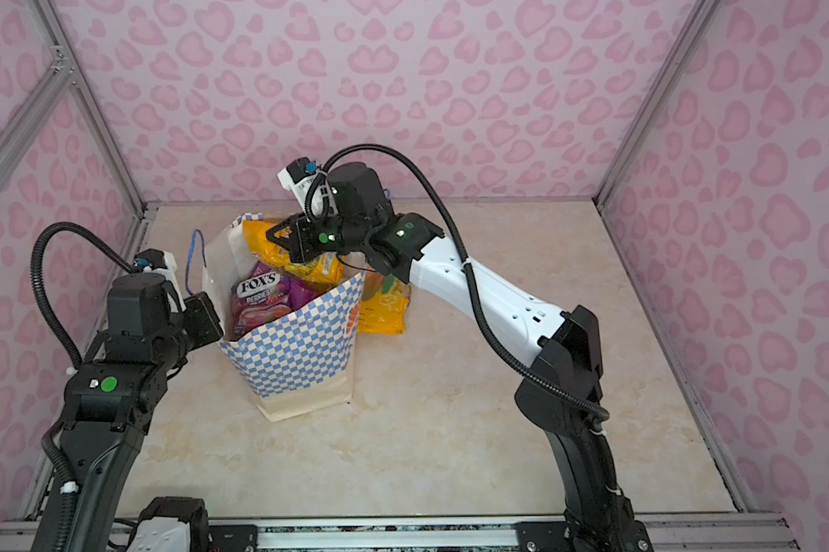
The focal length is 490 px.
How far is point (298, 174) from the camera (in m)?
0.707
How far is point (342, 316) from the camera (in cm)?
76.4
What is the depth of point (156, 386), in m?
0.511
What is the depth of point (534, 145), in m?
1.153
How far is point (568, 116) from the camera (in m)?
1.091
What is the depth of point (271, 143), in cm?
112.8
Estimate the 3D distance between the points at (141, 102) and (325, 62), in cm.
40.2
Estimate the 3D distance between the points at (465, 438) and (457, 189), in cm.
62.3
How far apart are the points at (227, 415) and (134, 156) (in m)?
0.646
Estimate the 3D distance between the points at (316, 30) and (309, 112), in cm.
18.3
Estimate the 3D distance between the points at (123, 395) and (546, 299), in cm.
87.3
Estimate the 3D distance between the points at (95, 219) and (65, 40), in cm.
37.0
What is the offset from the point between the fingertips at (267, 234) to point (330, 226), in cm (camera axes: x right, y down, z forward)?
10.3, -0.9, -9.0
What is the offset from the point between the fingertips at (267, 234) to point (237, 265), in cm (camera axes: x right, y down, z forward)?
-8.4, 5.6, 15.4
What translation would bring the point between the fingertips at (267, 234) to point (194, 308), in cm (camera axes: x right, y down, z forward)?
-7.3, 9.9, -14.7
